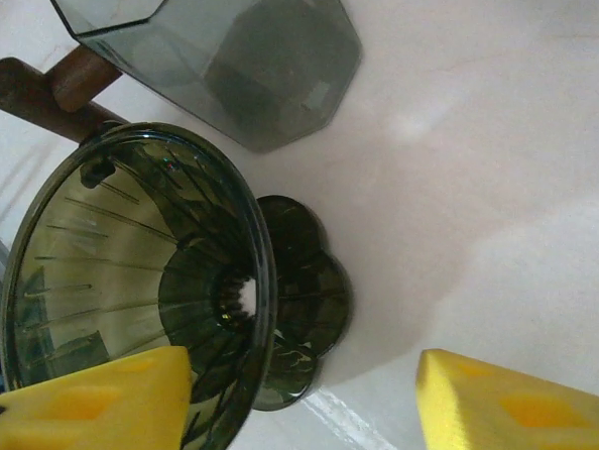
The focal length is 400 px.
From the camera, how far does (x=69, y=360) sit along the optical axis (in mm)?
139

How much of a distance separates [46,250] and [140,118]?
4.94 inches

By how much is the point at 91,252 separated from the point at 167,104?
0.12 metres

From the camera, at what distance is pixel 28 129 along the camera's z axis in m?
0.29

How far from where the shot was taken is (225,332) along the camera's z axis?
6.96 inches

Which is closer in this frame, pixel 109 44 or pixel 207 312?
pixel 109 44

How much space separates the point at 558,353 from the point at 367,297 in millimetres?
69

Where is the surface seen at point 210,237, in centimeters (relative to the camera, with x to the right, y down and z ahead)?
(-3.8, 0.5, 16.8)

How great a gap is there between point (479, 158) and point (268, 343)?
0.12m

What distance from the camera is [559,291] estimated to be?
0.14m

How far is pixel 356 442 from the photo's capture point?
158 mm

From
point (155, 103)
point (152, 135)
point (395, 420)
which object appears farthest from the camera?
point (155, 103)

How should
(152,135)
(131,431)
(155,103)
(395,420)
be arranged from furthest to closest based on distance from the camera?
(155,103) > (395,420) > (152,135) > (131,431)

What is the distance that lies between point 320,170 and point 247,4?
0.259 feet

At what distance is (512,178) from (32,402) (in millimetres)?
159

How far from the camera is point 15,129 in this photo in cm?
29.5

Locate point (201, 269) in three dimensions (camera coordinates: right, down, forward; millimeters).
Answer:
(-44, 20, 177)

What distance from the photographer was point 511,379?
7.4 cm

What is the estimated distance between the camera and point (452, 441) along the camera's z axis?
74 millimetres

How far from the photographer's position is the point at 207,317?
6.98 inches

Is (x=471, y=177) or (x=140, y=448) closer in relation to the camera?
(x=140, y=448)

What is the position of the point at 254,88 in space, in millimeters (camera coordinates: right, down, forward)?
(-17, -53, 152)
